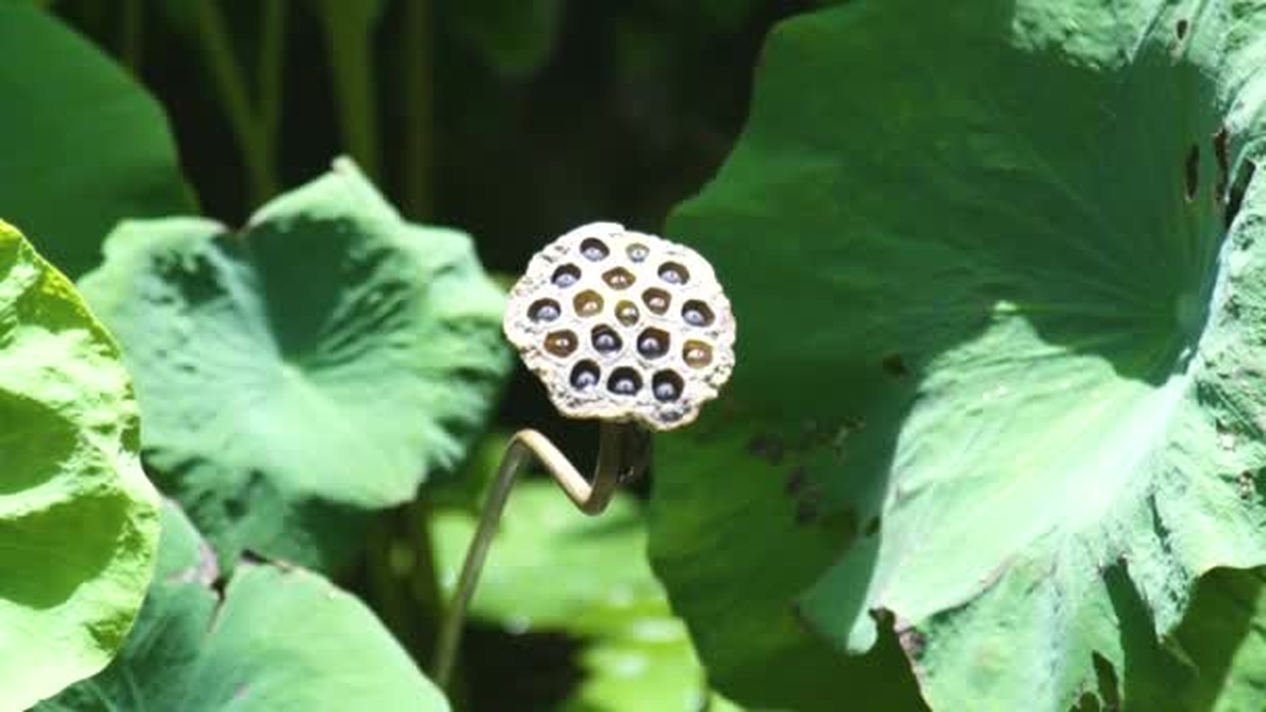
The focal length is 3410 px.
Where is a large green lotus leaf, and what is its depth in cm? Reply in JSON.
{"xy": [302, 363], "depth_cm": 170.6}
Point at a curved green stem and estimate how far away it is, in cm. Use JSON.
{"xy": [577, 488], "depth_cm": 139.7}
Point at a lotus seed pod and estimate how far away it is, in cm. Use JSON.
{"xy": [623, 327], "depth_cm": 135.6}
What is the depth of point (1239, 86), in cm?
150.5
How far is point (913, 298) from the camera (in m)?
1.63
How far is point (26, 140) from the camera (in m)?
1.75
